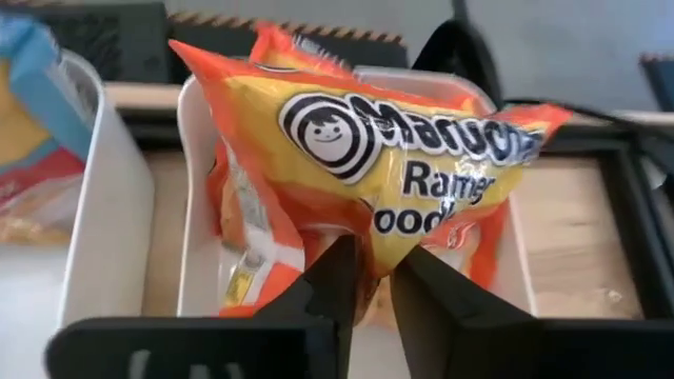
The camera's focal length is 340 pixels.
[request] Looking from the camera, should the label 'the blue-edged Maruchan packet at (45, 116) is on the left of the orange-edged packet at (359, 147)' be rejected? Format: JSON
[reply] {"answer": "no"}
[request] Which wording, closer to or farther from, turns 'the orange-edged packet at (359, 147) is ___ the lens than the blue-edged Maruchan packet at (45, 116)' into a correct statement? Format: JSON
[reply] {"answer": "closer to"}
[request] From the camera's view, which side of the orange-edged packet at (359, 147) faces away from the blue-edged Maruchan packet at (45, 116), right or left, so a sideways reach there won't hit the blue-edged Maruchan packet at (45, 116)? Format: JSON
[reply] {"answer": "right"}
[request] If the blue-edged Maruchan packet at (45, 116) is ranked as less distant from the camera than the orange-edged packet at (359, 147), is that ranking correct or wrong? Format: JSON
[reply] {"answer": "wrong"}
